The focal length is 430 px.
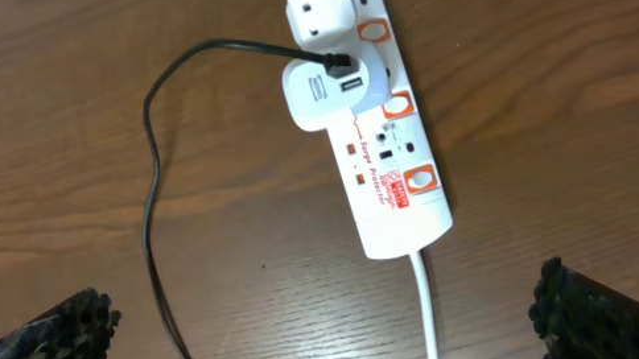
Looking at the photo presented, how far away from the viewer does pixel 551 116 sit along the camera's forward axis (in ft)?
0.989

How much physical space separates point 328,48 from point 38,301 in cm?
36.7

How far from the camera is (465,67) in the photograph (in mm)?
310

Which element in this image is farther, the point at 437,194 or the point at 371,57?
the point at 437,194

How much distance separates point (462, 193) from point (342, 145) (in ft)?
0.312

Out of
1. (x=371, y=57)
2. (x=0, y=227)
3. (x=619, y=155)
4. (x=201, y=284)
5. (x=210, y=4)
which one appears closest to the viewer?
(x=371, y=57)

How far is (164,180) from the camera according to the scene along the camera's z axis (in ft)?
1.212

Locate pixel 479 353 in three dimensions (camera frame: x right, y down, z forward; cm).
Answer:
(11.8, 12.7, 32.5)

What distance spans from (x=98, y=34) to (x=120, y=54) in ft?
0.100

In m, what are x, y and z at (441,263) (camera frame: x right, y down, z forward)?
(0.091, 0.062, 0.326)

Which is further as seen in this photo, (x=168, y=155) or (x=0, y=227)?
(x=0, y=227)

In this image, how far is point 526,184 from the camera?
309 mm

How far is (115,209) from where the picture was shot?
1.257ft

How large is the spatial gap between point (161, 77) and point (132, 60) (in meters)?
0.034

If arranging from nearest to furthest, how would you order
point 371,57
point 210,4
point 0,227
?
point 371,57, point 210,4, point 0,227

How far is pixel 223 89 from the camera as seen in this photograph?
35.0cm

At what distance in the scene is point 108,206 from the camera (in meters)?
0.384

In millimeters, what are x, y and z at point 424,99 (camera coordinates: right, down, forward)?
(78, -59, 317)

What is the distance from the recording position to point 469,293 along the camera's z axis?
323mm

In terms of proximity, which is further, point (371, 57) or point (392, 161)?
point (392, 161)

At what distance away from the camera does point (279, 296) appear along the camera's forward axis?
0.355 m

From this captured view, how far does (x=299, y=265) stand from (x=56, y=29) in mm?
312

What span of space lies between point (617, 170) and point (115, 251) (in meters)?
0.405
